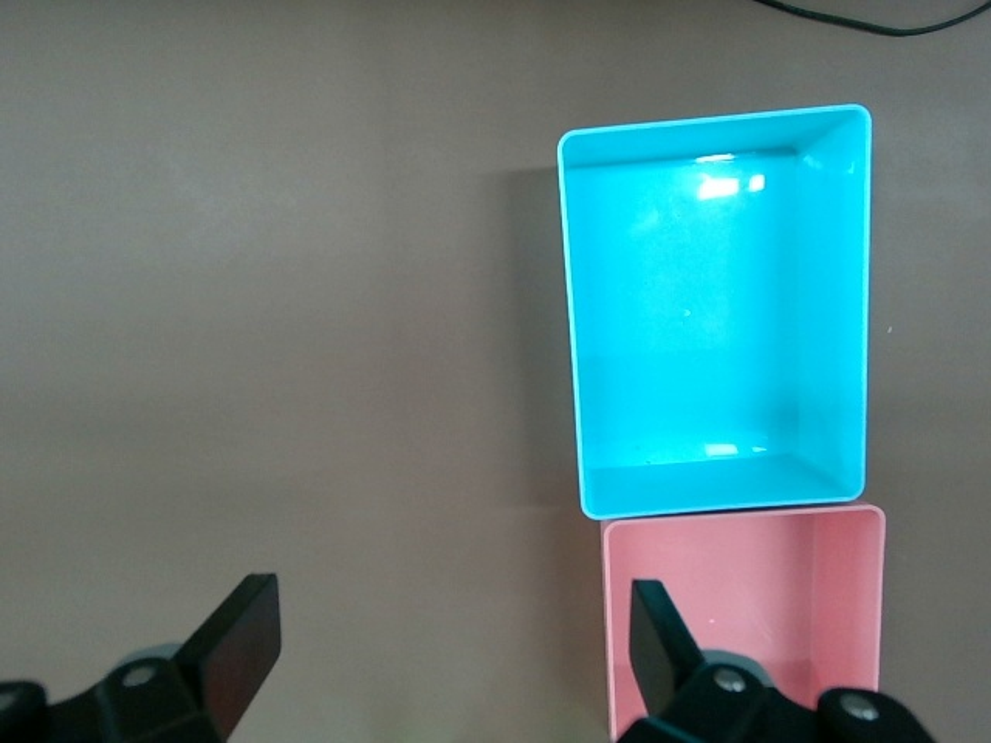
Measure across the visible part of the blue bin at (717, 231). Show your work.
Real span ≈ 25.1 cm
Opposite edges: (570, 322), (865, 302)
Span in the image = sqrt((865 - 570)^2 + (322 - 302)^2) = 296 px
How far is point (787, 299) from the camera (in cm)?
57.7
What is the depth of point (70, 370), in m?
0.61
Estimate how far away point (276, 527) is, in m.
0.63
